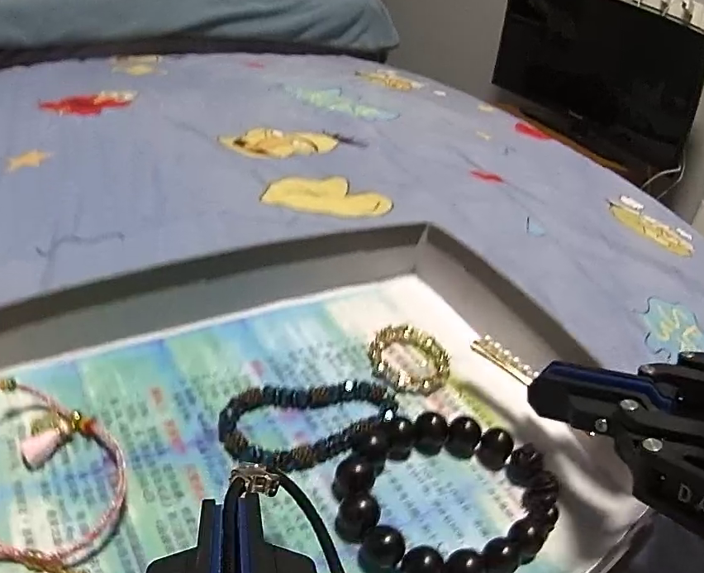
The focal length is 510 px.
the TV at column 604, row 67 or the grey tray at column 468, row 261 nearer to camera grey tray
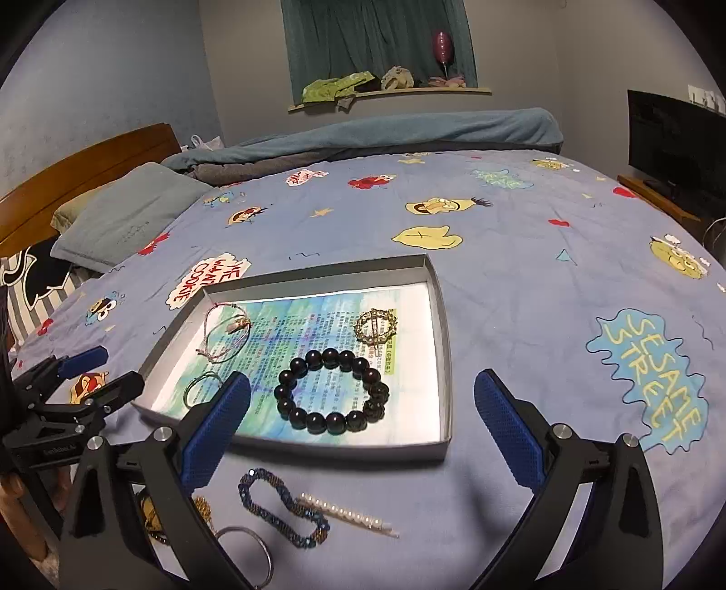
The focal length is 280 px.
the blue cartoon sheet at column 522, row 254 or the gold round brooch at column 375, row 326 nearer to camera gold round brooch
